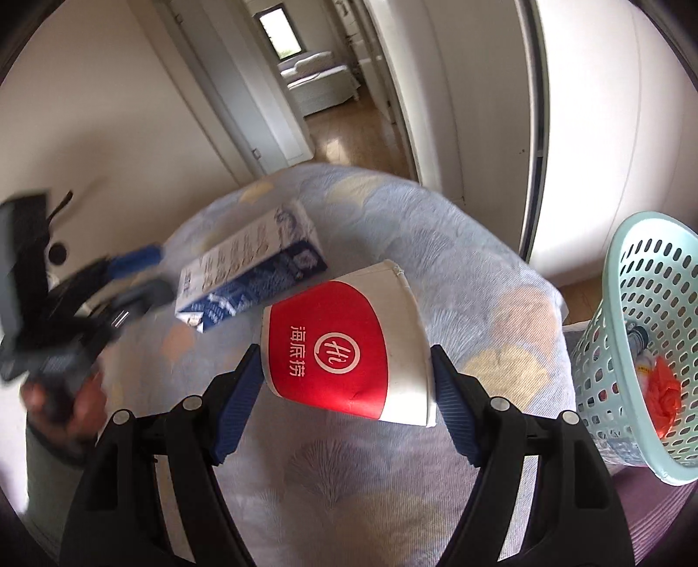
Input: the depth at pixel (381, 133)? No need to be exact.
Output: around 2.10 metres
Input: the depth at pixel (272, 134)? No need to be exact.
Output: around 1.97 metres
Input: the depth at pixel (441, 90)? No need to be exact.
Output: around 0.75 metres
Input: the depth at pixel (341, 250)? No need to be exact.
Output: around 0.22 metres
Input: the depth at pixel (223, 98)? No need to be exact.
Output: around 1.62 metres
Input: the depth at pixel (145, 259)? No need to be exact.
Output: around 0.17 metres
